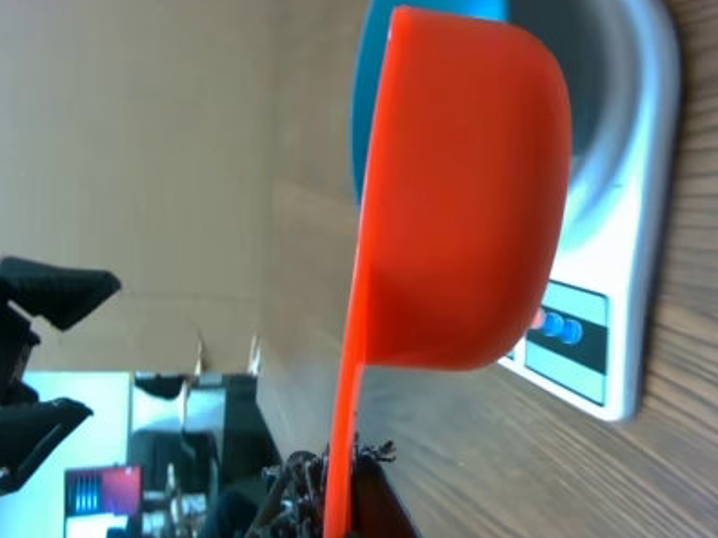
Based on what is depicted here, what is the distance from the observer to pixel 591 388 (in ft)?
0.944

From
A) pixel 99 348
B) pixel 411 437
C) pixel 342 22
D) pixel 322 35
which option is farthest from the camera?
pixel 99 348

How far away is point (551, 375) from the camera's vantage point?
12.46 inches

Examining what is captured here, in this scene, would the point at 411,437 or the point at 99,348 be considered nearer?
the point at 411,437

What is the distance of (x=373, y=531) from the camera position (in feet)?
0.218

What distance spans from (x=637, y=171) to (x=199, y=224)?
2.880 feet

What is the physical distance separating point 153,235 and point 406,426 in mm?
665

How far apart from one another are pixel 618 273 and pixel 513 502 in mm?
178

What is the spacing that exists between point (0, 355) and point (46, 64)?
0.670 meters

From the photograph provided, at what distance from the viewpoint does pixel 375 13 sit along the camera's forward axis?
13.27 inches

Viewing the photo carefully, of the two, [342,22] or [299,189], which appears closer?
[342,22]

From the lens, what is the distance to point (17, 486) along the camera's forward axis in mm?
338

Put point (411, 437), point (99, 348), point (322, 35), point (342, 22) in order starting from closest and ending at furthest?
point (411, 437) → point (342, 22) → point (322, 35) → point (99, 348)

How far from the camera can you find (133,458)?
325.3 cm

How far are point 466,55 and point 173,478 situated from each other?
359.3 cm

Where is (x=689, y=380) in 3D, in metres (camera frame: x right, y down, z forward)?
(0.142, 0.048, 0.254)

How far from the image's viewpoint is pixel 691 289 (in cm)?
25.6

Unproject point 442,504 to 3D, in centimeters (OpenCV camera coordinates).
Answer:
(6.3, 17.9, 45.0)

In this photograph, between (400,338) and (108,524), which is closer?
(400,338)

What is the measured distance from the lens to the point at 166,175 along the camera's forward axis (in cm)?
99.4

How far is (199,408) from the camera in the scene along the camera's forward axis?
11.777 ft

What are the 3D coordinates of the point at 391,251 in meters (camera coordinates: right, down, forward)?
(0.005, -0.003, 0.087)

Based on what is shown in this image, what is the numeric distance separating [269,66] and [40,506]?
290.1 centimetres
